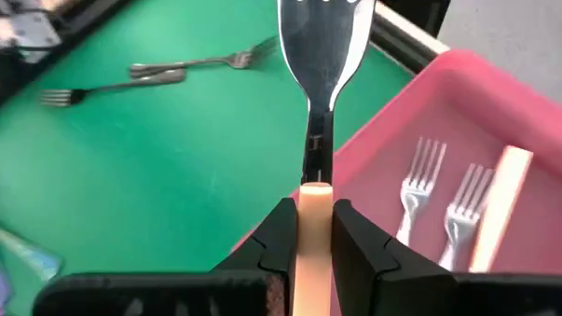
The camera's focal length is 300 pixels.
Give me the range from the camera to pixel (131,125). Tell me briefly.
Roughly 36.6 centimeters.
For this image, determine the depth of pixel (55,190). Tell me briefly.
Roughly 35.7 centimeters.
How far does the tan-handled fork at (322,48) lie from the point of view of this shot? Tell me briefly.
Looks like 10.0 centimeters.
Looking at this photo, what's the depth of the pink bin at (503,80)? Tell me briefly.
It's roughly 22.3 centimeters from the lens.
